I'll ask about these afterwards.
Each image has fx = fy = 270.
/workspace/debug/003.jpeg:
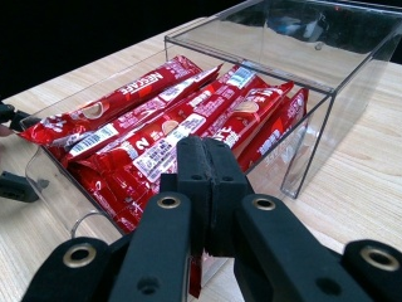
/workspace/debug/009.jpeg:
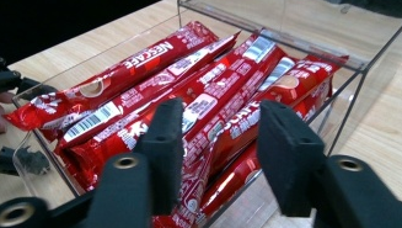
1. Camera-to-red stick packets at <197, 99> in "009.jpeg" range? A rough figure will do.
14 cm.
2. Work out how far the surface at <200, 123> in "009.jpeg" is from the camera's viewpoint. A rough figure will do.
13 cm.
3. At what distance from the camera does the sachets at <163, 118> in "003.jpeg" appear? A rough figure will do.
17 cm.
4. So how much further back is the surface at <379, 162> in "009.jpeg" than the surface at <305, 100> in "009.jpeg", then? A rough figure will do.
8 cm.
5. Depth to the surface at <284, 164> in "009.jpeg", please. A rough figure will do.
8 cm.
